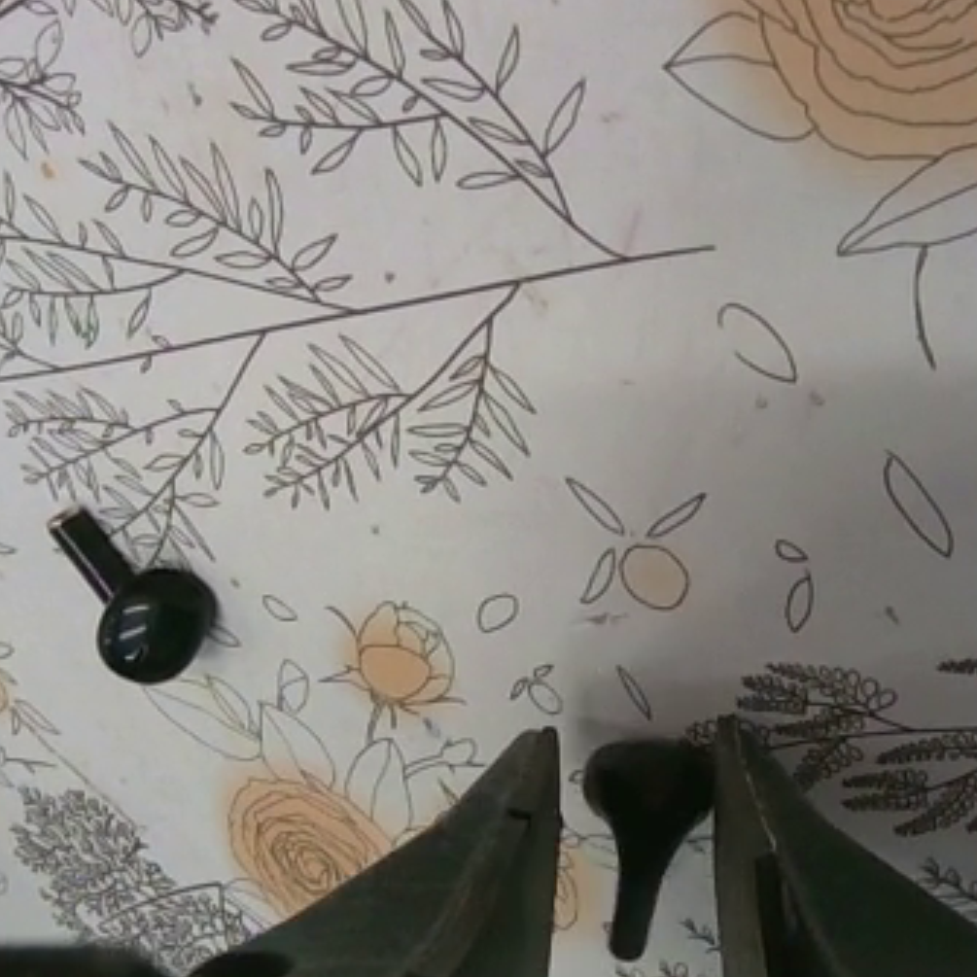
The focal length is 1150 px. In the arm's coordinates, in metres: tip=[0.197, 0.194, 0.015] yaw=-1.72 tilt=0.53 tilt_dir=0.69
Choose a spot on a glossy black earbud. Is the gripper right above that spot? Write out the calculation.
Glossy black earbud: pixel (643, 785)
Spot straight below the gripper: (653, 734)
Error right in the image ≈ 0.001 m
Error up in the image ≈ -0.006 m
Image right, in the arm's axes = (cos(yaw), sin(yaw)) = (cos(-1.72), sin(-1.72)) = (-0.149, -0.989)
Image up, in the arm's axes = (-sin(yaw), cos(yaw)) = (0.989, -0.149)
Move = error right × image right + error up × image up = 0.001 × (-0.149, -0.989) + (-0.006) × (0.989, -0.149) = (-0.006, 0.000) m
Target = tip + move = (0.197, 0.194) + (-0.006, 0.000) = (0.191, 0.194) m
Length of the move = √((-0.006)² + 0.000²) = 0.006 m
Lined up (within 0.02 m)? 0.006 < 0.02, so yes
